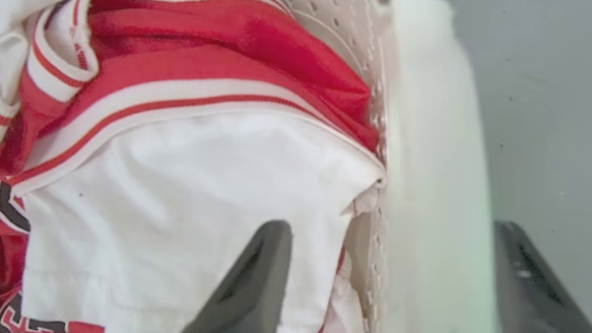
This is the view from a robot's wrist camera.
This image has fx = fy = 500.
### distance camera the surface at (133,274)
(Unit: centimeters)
19.8 cm

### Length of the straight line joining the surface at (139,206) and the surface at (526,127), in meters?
0.169 m

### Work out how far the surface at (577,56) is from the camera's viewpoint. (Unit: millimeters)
211 mm

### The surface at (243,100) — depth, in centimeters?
18.9 cm

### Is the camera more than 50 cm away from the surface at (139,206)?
No

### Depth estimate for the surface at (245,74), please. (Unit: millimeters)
193 mm

